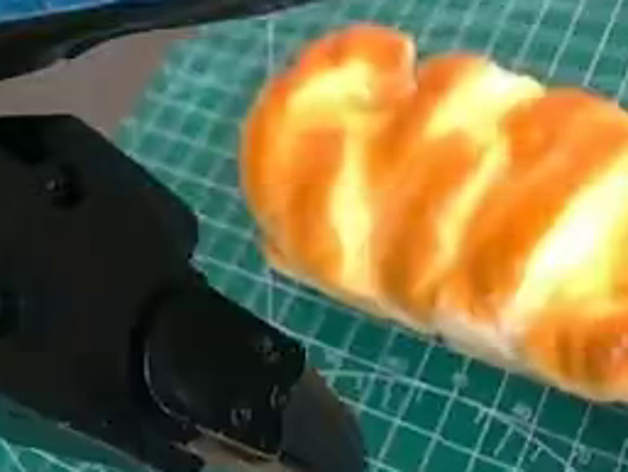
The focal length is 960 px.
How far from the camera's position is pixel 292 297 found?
0.242 meters

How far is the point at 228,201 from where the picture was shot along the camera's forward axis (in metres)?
0.263

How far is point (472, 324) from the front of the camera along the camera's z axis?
0.175 m

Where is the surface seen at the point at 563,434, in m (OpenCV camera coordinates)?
(0.053, 0.042, 0.203)

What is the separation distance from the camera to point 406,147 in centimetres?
18.3

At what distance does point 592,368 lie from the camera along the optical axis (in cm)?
16.8

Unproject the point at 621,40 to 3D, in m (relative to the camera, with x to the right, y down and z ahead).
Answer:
(0.080, -0.050, 0.238)

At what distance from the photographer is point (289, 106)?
0.642ft

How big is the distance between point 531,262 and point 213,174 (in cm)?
12.3

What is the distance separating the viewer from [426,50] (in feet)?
0.852

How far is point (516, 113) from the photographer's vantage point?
0.582 ft

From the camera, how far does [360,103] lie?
0.191 m

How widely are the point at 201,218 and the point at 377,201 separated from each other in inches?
3.53

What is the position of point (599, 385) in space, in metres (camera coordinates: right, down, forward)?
(0.051, 0.027, 0.169)
